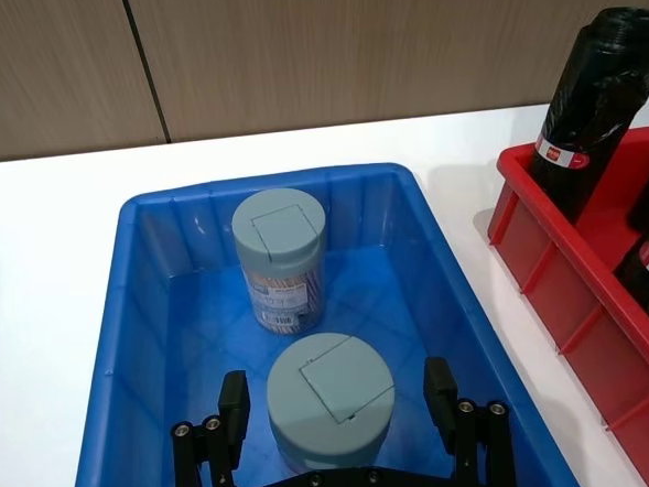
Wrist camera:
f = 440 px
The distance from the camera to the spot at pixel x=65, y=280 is 308 millimeters.
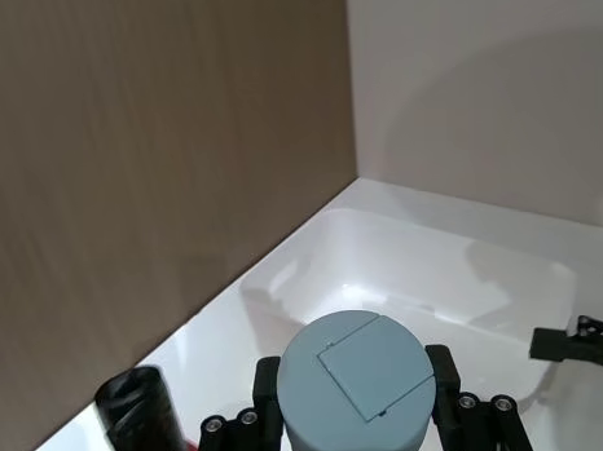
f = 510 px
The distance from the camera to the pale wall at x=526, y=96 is 702 millimeters.
